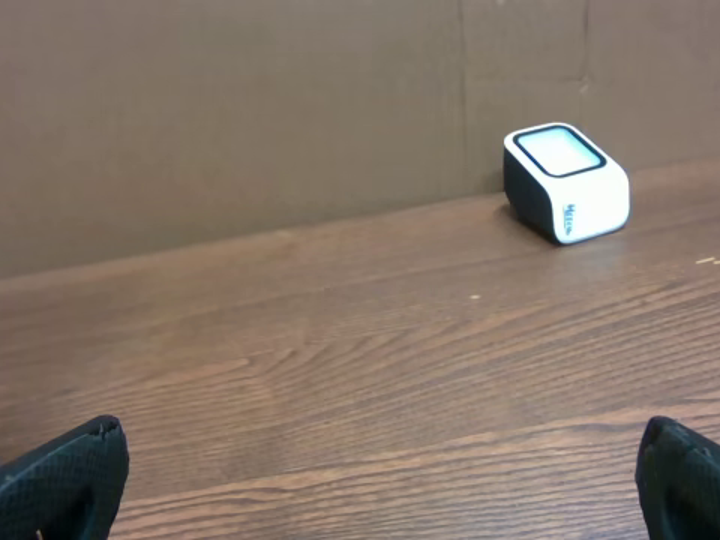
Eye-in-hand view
A straight line from pixel (35, 135) to the brown cardboard wall located at (267, 104) would be 28.8 cm long.
The brown cardboard wall located at (267, 104) is at a depth of 57.8 cm.
The picture puts pixel (522, 227) at a depth of 53.3 cm.
From where the picture was taken, pixel (516, 369) is about 34.5 cm away.
Seen from the camera, pixel (360, 371) lies at a depth of 37.1 cm.
The picture puts pixel (339, 309) at a depth of 45.0 cm.
From the lens, pixel (156, 183) is about 62.6 cm away.
